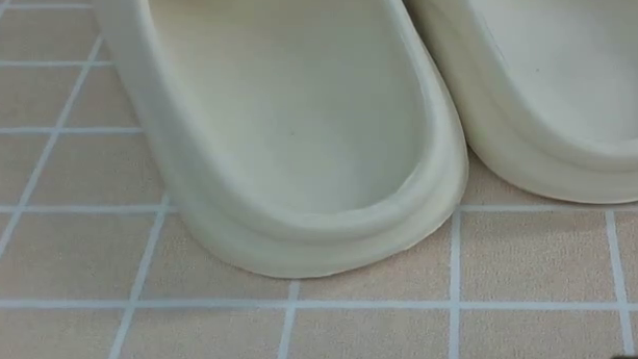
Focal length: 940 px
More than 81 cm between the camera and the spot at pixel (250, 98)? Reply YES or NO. NO
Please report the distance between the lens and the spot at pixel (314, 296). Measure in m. approx. 0.283 m
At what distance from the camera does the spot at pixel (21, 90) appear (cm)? approx. 37.4 cm
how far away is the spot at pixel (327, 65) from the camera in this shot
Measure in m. approx. 0.329 m
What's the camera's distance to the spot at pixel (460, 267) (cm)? approx. 28.4 cm
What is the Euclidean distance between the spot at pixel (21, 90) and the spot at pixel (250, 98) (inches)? approx. 4.1 in
